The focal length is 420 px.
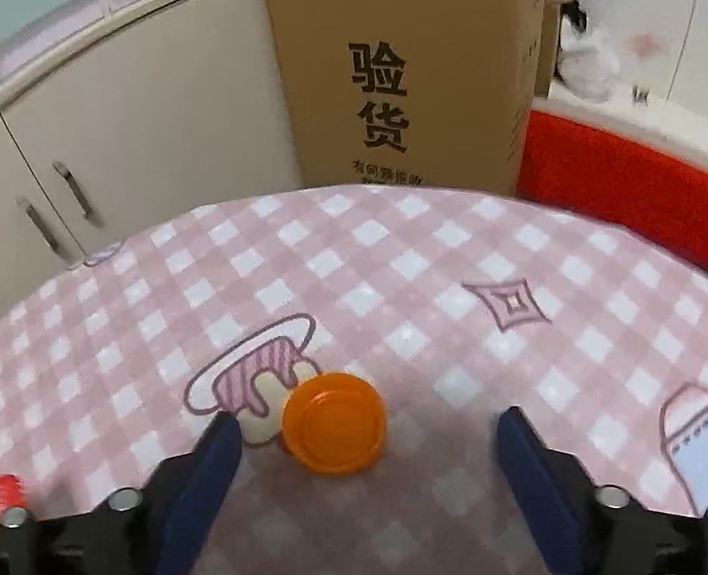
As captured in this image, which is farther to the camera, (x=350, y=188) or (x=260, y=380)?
(x=350, y=188)

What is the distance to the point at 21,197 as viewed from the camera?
407 millimetres

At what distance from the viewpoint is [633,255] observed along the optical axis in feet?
0.498

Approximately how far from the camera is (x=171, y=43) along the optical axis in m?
0.524

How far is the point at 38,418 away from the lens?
5.27 inches

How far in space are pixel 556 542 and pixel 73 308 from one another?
0.209m

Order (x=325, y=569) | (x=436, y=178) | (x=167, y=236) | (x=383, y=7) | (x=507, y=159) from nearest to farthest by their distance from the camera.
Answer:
(x=325, y=569), (x=167, y=236), (x=383, y=7), (x=507, y=159), (x=436, y=178)

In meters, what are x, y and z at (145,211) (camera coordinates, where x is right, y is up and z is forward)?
(-0.340, 0.126, 0.617)

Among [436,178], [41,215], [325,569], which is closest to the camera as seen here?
[325,569]

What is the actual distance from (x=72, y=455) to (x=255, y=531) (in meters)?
0.081

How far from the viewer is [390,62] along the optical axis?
62.4 centimetres

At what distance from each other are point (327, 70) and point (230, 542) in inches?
29.71

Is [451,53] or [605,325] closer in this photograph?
[605,325]

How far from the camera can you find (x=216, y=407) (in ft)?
0.435

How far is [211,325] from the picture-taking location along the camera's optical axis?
0.506 feet

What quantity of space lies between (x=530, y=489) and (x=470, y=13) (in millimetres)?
619

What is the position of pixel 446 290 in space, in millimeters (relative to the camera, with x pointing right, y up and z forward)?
(34, -1, 152)

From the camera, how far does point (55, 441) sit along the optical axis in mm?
127

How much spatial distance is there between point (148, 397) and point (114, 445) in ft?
0.075

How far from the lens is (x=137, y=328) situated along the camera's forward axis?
157 mm

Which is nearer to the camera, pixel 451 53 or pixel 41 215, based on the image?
pixel 41 215

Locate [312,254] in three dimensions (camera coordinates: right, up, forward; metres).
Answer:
(-0.017, 0.014, 0.171)

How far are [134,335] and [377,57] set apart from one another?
635mm
